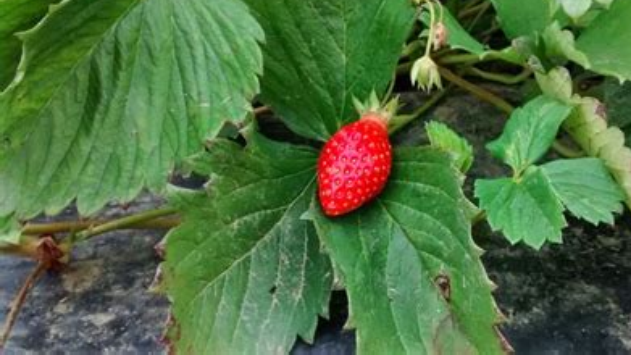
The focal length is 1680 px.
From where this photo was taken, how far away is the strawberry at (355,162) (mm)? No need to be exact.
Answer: 489 millimetres
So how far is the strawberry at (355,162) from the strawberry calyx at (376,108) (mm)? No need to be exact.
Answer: 24 millimetres
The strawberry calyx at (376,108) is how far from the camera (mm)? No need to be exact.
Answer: 507 millimetres
